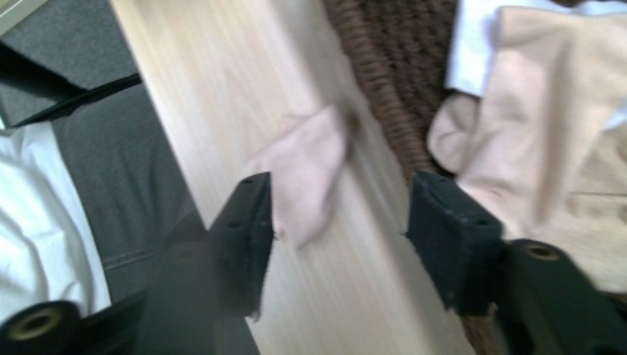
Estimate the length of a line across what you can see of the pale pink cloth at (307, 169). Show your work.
Actual size ≈ 8.6 cm
Opposite edges: (288, 121), (328, 220)
Apparent size = sqrt((328 - 288)^2 + (220 - 121)^2) = 107 px
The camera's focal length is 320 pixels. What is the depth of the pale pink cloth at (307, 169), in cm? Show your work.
Depth = focal length * actual size / apparent size = 320 * 8.6 / 107 = 25.7 cm
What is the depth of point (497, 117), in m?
0.217
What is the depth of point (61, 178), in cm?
35.6
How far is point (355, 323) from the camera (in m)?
0.257
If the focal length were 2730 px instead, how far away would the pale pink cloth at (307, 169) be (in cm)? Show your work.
Depth = focal length * actual size / apparent size = 2730 * 8.6 / 107 = 219.4 cm
